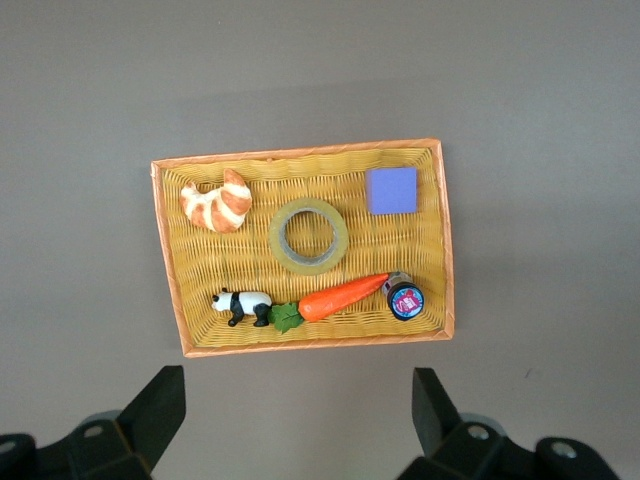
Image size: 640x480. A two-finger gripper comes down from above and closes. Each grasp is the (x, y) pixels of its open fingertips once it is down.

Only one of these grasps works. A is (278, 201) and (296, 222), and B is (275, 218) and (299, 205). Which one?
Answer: A

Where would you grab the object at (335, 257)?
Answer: [[324, 240], [351, 249]]

